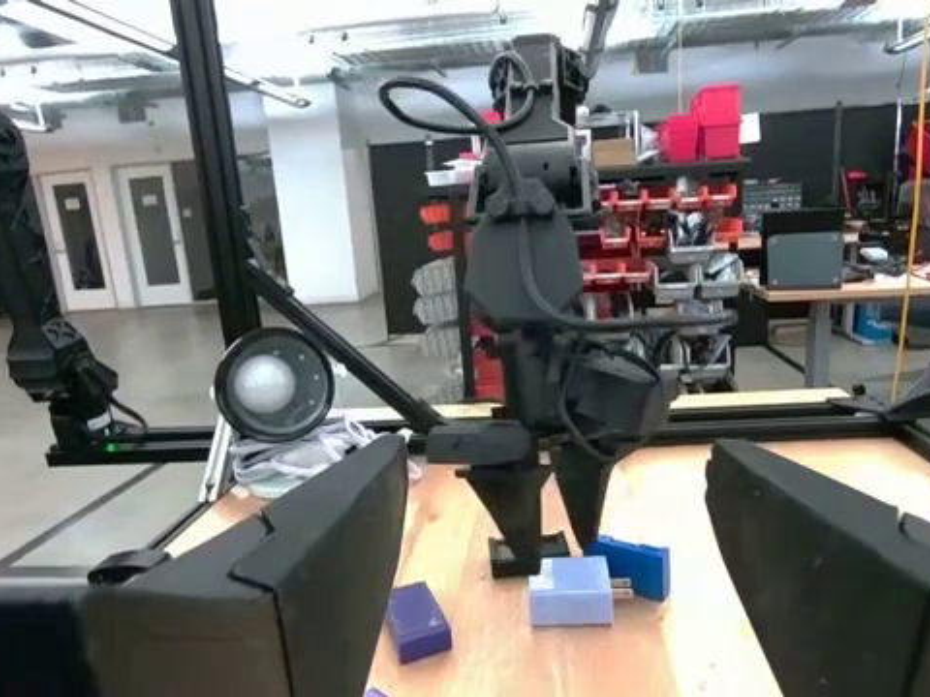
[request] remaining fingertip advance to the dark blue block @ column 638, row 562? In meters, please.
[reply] 0.266 m from the fingertips.
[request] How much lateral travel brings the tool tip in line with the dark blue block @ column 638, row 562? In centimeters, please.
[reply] From here, 9.3 cm to the right.
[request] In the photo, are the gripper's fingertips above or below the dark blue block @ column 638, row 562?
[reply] The gripper's fingertips appear above the dark blue block @ column 638, row 562 in the photo.
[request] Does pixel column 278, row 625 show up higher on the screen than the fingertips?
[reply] No.
